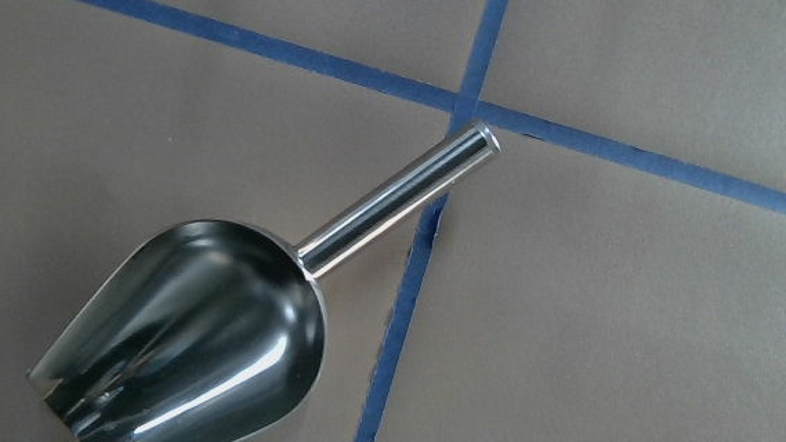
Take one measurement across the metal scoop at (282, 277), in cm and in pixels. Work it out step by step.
True size ~ 23.3 cm
Opposite edges: (76, 434), (484, 124)
Apparent size = sqrt((484 - 76)**2 + (434 - 124)**2) = 512 px
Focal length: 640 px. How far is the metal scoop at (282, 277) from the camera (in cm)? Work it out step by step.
Distance = focal length * true size / apparent size = 640 * 23.3 / 512 = 29.1 cm
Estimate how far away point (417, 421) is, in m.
0.32
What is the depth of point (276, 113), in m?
0.31
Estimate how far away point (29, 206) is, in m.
0.31
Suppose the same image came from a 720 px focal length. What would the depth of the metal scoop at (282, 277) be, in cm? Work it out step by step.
Distance = focal length * true size / apparent size = 720 * 23.3 / 512 = 32.8 cm
